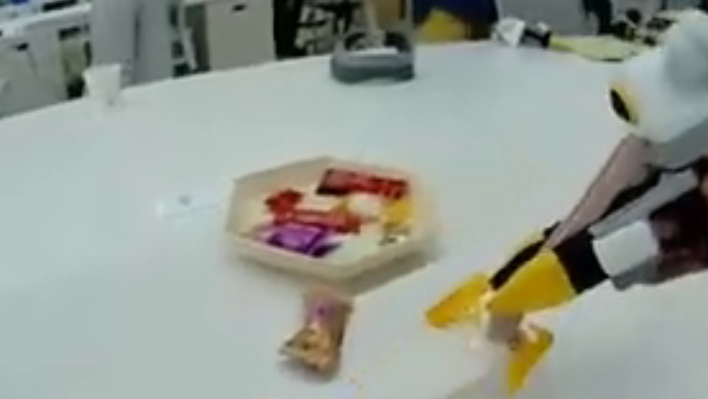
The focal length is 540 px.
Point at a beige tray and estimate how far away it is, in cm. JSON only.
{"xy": [346, 264], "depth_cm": 43.8}
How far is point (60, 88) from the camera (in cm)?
226.0
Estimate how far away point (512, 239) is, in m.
0.512
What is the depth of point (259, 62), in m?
2.920
